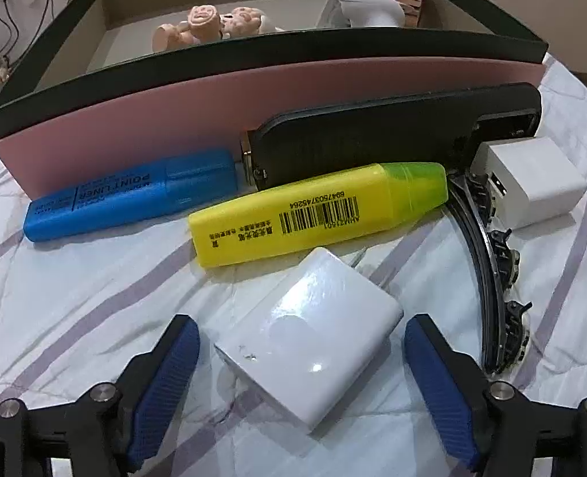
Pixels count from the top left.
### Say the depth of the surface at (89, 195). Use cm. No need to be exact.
13 centimetres

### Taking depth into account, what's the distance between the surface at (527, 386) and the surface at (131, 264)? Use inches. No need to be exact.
6 inches

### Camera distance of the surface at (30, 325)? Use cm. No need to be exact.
11 centimetres

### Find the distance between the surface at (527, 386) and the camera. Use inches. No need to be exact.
4 inches

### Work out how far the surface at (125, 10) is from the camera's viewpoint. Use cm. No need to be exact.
26 centimetres

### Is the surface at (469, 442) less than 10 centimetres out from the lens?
yes

